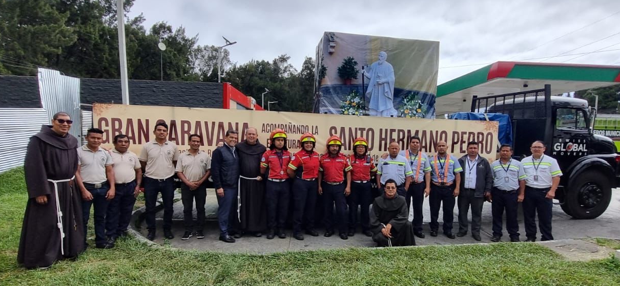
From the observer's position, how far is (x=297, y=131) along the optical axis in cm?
588

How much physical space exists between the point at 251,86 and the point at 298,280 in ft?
166

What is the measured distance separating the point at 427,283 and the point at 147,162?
3958mm

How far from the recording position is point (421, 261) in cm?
373

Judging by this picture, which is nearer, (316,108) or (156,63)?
(316,108)

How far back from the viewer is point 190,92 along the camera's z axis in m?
13.2

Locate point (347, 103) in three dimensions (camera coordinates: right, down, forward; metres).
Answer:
(0.80, -0.84, 7.36)

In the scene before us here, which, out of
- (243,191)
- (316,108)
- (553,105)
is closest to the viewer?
(243,191)

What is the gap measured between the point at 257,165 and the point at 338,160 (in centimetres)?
121

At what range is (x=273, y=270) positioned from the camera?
3.56 metres

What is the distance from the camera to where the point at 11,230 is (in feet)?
16.8

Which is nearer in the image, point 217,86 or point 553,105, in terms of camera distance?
point 553,105

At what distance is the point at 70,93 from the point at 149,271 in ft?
37.4

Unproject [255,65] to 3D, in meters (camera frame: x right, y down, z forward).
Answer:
(-8.31, -11.86, 54.63)

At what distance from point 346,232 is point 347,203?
48cm

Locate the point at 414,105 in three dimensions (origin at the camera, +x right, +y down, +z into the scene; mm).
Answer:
(2281, -804, 7503)

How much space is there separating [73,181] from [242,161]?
203cm

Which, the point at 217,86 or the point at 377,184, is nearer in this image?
the point at 377,184

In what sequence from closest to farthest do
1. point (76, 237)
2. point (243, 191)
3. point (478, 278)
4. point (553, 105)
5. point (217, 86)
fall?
point (478, 278)
point (76, 237)
point (243, 191)
point (553, 105)
point (217, 86)

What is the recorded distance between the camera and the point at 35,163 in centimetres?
363

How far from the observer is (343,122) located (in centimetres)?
595

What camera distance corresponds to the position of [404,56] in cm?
747

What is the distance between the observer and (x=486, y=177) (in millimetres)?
5305
